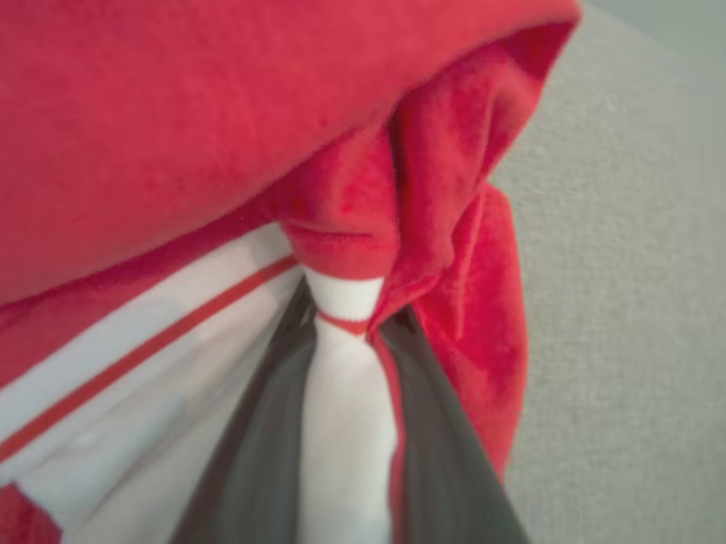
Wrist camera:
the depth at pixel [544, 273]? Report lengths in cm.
Its depth is about 17.6 cm.
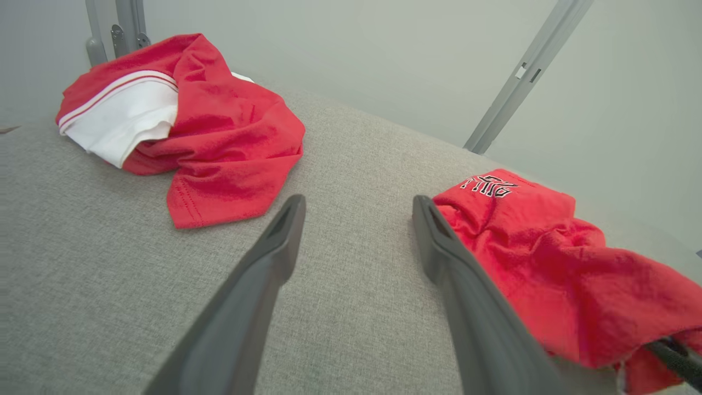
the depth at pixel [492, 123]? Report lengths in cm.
Its depth is about 74.3 cm.
